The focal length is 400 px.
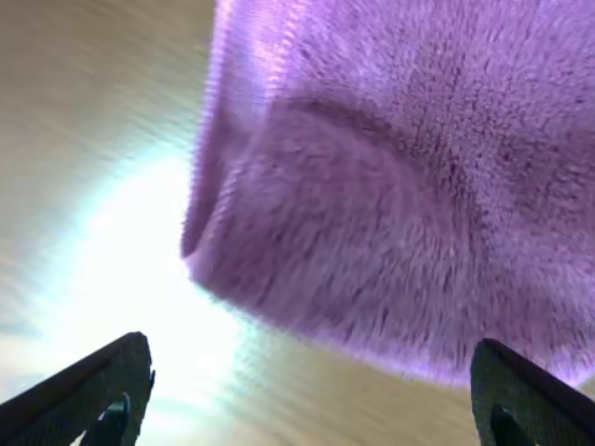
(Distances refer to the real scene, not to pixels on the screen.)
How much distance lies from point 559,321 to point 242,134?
12.2cm

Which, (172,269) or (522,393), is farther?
(172,269)

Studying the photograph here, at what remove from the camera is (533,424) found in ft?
0.229

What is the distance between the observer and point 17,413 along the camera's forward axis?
2.36 inches

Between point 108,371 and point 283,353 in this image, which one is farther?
point 283,353

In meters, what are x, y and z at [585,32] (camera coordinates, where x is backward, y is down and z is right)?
(-0.115, -0.056, 0.085)

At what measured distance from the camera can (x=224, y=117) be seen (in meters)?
0.144

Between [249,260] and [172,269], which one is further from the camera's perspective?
[172,269]

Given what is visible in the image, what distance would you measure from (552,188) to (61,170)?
7.38 inches

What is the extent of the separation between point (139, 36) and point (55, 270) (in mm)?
110

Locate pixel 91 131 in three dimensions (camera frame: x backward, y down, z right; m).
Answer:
(-0.166, -0.037, -0.084)

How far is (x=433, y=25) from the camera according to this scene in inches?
4.83

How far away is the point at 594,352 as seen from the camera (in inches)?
4.91

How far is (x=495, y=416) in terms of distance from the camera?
0.083 m

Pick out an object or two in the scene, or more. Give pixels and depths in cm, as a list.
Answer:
- fuzzy cloth (436,186): 13.1 cm

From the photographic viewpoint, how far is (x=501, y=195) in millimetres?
128

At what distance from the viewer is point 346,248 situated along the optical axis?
0.410 feet

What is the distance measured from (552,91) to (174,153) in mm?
136
